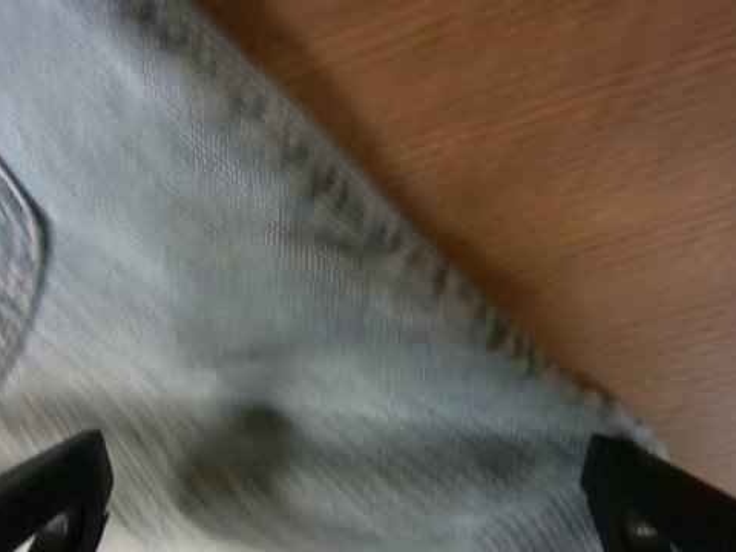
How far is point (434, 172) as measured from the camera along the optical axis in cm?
10.3

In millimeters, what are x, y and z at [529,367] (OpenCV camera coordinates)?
(33, 19, 102)

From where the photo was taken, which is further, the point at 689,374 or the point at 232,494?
the point at 232,494

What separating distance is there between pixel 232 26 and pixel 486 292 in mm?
80

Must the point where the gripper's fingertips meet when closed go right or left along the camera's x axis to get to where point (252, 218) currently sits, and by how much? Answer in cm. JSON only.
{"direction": "left", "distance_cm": 2.3}

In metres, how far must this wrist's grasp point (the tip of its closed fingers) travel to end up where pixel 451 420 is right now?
0.022

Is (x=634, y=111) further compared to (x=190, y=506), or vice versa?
(x=190, y=506)

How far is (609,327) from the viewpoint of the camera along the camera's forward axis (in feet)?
0.327

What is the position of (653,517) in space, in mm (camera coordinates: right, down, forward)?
(44, 37, 76)

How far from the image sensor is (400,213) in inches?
4.14

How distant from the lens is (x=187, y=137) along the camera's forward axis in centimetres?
10.6

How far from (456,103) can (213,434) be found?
0.303 feet

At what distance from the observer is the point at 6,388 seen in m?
0.127

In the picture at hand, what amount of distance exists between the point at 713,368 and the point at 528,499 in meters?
0.045

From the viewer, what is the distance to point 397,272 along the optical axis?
0.103 m

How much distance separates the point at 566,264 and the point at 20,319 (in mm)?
128

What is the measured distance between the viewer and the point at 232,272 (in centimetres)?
10.8

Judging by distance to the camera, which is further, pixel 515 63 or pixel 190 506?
pixel 190 506

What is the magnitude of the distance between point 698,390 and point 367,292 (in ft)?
0.223

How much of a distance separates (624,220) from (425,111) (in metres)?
0.045

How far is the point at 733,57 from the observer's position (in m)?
0.090

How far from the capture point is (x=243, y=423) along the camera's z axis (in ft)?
0.379

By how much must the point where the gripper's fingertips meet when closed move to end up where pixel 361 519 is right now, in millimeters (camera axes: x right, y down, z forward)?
(0, 20, 17)

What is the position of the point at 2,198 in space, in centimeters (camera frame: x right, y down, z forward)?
(-8.7, -1.9, 11.6)

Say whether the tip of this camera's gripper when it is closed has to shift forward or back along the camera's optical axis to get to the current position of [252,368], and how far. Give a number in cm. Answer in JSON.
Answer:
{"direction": "forward", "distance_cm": 1.9}
